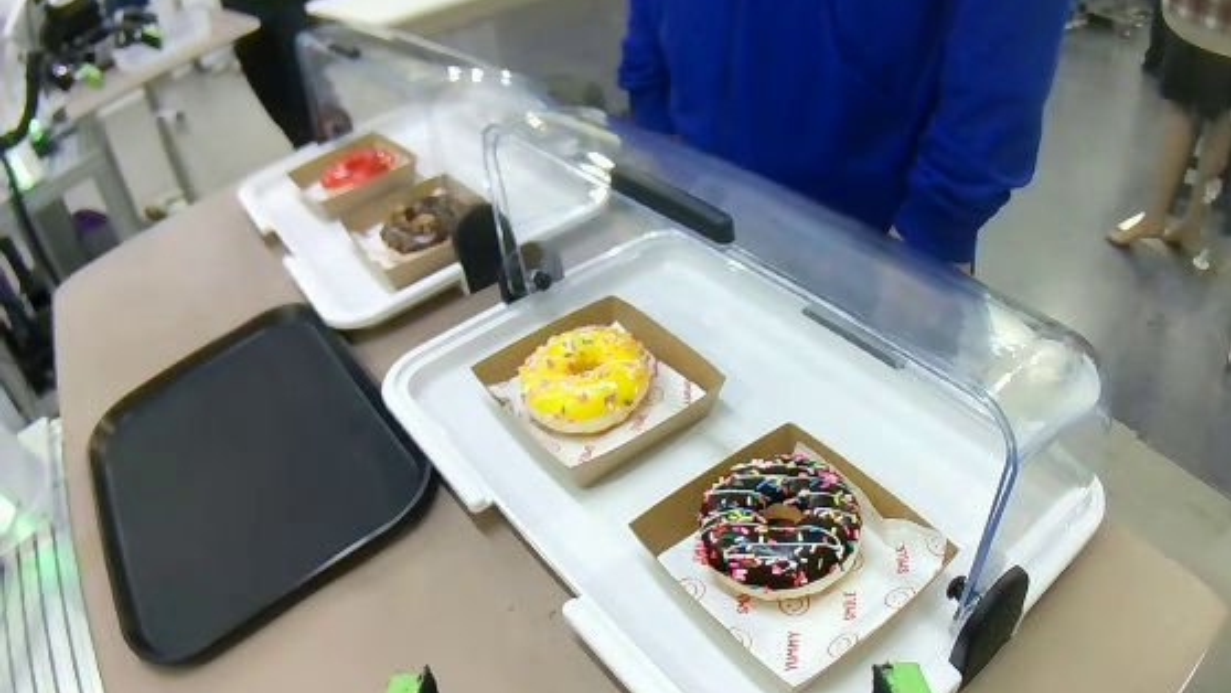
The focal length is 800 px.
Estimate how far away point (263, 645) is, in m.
0.441
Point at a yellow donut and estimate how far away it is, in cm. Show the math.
Pixel: (585, 378)
Opposite edges: (521, 380), (649, 380)
Size in the image = 649 - 521 = 128 px
Physical size ≈ 9.1 cm
Depth = focal length * physical size / size in the image = 800 * 9.1 / 128 = 56.9 cm
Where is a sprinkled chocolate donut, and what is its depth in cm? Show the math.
Pixel: (782, 521)
Opposite edges: (702, 541), (858, 513)
Size in the image = sqrt((858 - 702)^2 + (541 - 513)^2) = 158 px
Physical size ≈ 9.0 cm
Depth = focal length * physical size / size in the image = 800 * 9.0 / 158 = 45.6 cm
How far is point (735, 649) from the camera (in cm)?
42.6
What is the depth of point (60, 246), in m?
1.754
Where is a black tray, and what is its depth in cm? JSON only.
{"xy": [252, 466], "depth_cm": 55.2}
